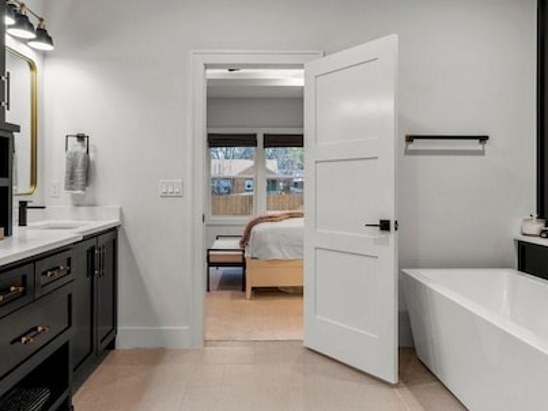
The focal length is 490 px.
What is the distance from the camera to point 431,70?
3.58 meters

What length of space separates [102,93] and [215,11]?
1.02 m

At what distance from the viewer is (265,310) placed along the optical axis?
184 inches

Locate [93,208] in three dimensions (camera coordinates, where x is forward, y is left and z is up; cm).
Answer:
(353, 131, -2)

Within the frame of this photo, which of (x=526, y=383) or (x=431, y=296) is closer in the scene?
(x=526, y=383)

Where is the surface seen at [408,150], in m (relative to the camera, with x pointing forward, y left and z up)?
(3.59, -0.98, 0.40)

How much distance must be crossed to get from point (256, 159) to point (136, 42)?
165 inches

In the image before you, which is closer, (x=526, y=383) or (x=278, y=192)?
(x=526, y=383)

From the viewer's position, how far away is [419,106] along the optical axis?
359cm

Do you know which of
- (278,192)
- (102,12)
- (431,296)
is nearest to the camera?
(431,296)

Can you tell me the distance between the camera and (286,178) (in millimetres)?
7719

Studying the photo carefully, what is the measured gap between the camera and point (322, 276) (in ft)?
11.3

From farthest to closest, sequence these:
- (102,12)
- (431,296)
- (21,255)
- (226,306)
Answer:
(226,306), (102,12), (431,296), (21,255)

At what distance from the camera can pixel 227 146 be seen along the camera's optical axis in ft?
24.7

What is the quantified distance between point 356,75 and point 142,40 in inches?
62.4

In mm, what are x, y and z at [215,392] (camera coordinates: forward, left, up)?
(2829, 336, -1064)

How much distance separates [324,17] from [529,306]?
240cm

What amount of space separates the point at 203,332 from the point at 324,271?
3.30 ft

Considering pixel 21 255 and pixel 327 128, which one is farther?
pixel 327 128

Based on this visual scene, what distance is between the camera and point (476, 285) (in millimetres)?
3374

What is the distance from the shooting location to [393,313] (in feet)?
9.71

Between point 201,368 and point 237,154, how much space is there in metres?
4.85

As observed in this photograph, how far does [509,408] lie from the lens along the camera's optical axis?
2.15m
